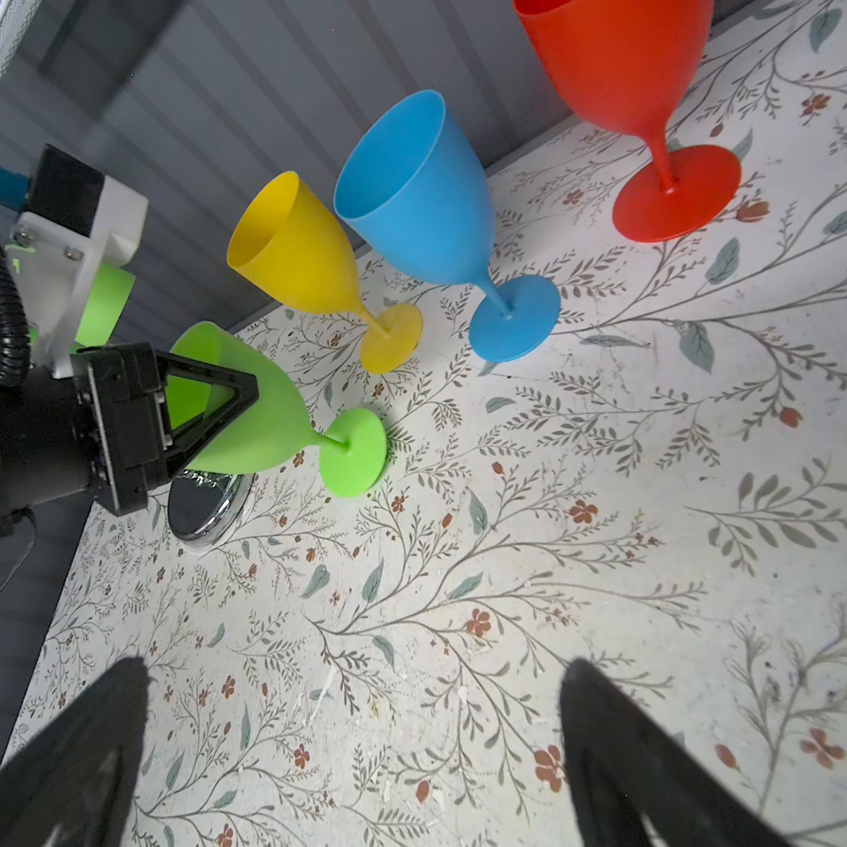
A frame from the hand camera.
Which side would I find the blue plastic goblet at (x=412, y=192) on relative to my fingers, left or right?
Right.
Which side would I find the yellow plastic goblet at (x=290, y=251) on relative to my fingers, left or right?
Left.
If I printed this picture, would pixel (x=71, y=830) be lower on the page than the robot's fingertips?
Yes.
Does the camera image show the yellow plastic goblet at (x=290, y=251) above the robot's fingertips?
Yes.
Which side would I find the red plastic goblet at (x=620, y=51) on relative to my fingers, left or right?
Right.
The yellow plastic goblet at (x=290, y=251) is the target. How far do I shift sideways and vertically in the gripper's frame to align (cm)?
4.1 centimetres left, then 3.0 centimetres up.
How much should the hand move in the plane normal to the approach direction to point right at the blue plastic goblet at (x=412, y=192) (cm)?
3.5 centimetres right, then 7.2 centimetres up.
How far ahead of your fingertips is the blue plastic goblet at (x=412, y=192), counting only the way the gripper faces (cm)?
Approximately 21.1 centimetres.
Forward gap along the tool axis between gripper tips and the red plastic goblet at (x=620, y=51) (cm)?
Approximately 21.6 centimetres.
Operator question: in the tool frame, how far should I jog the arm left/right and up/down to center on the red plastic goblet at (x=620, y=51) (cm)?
13.3 centimetres right, then 13.1 centimetres up.
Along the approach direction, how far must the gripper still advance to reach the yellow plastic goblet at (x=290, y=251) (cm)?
Approximately 29.6 centimetres.
